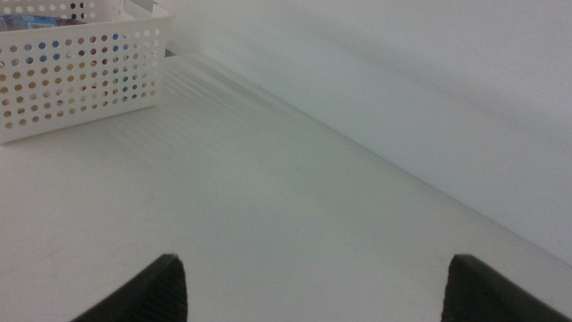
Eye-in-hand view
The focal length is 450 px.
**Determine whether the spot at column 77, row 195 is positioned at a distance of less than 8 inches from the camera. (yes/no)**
no

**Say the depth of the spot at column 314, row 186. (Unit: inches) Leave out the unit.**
23.9

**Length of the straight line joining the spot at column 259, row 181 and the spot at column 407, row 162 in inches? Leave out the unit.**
9.4

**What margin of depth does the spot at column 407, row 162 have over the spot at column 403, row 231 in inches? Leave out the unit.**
4.7

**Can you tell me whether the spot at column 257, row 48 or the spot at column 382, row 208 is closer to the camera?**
spot at column 382, row 208

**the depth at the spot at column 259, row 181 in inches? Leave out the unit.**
23.4

